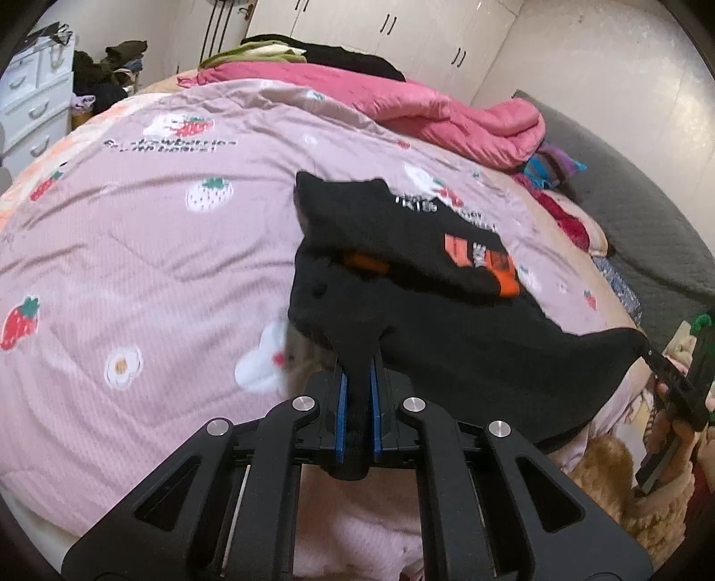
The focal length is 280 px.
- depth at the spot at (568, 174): 1103 millimeters
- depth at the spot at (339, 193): 391 millimeters
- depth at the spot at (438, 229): 438 millimeters
